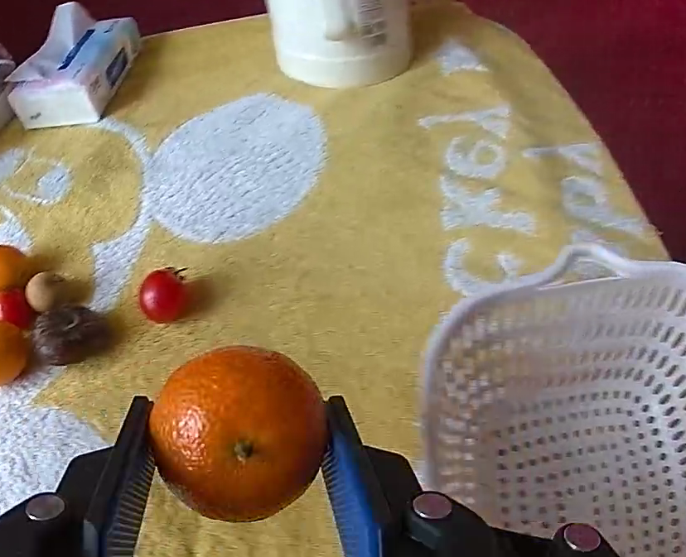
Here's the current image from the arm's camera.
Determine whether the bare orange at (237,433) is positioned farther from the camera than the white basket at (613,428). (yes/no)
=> no
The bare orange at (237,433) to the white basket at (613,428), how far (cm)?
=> ~20.8 centimetres
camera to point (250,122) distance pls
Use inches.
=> ~15.1 inches
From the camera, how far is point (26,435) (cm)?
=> ~23.6 centimetres
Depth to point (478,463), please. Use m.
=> ~0.214 metres
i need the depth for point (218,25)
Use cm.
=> ~48.7 centimetres
